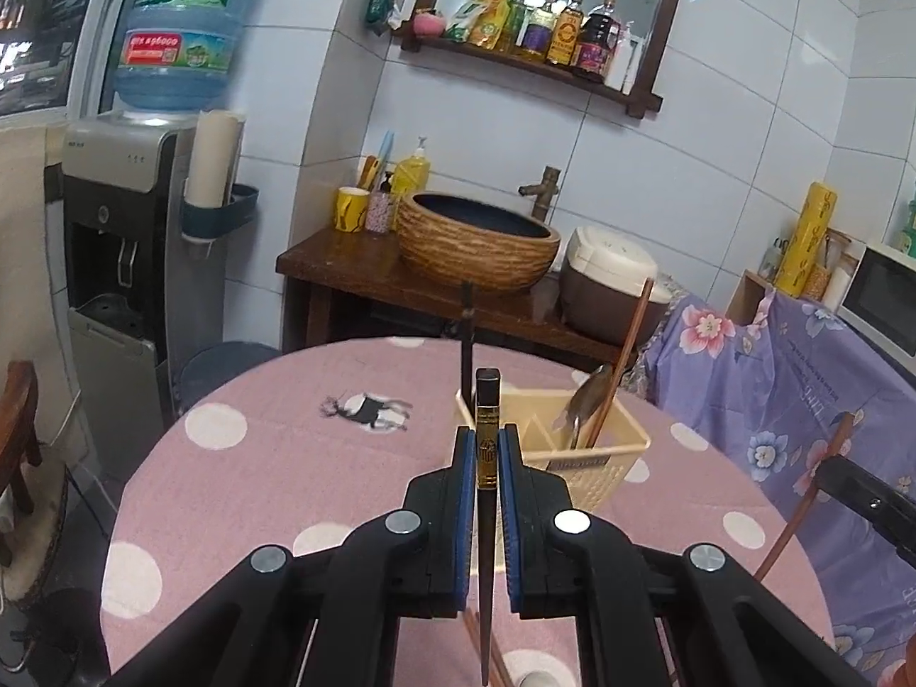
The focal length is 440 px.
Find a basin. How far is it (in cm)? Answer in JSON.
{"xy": [478, 242], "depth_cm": 84.2}
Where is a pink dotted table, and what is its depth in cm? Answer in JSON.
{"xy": [272, 476], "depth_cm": 36.1}
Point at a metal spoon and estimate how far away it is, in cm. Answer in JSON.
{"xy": [589, 397], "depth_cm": 34.4}
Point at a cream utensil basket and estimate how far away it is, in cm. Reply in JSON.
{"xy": [589, 455], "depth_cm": 28.5}
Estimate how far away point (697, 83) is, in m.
1.050
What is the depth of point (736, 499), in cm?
50.7
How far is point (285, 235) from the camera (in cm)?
87.5
